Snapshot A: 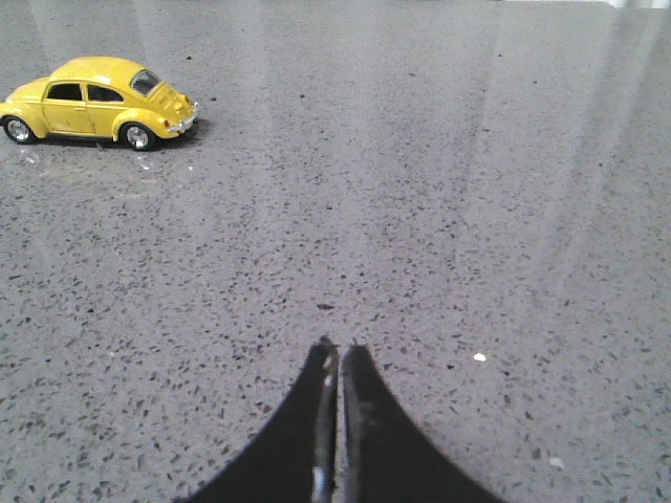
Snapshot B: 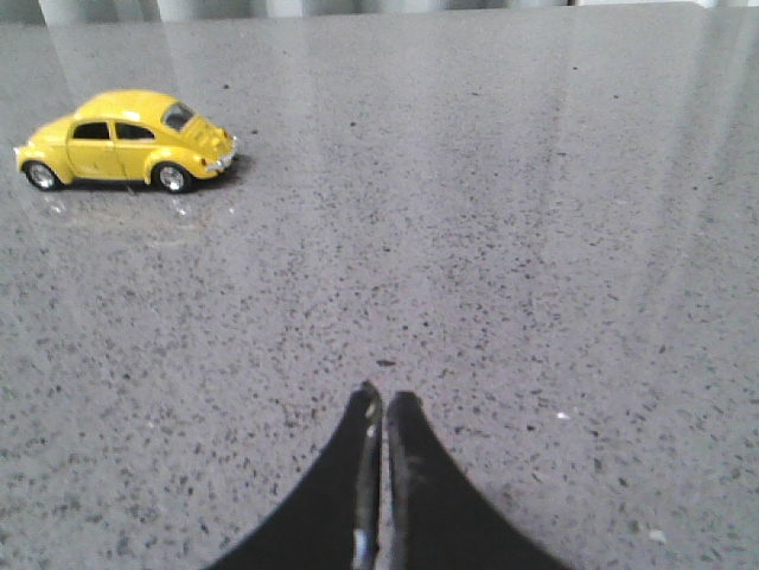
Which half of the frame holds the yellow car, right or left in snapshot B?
Left
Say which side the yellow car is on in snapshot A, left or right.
Left
